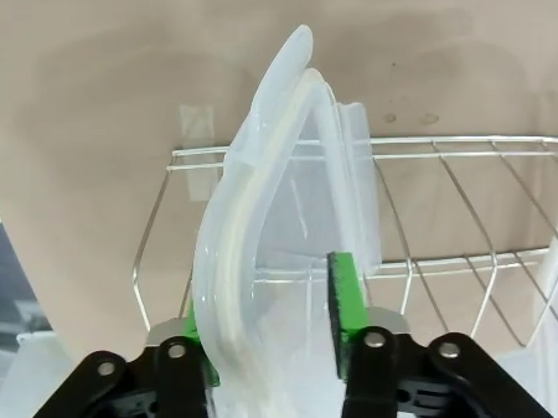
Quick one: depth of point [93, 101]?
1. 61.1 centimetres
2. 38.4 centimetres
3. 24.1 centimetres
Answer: 3
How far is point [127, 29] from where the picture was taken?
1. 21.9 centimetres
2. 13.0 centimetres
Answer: 1
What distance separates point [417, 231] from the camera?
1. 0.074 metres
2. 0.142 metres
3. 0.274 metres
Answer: 3
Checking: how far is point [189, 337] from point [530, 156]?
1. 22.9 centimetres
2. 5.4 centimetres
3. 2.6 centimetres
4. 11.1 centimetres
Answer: 1
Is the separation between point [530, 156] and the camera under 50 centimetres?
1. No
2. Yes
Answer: 2
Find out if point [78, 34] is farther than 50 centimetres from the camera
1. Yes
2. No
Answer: 2
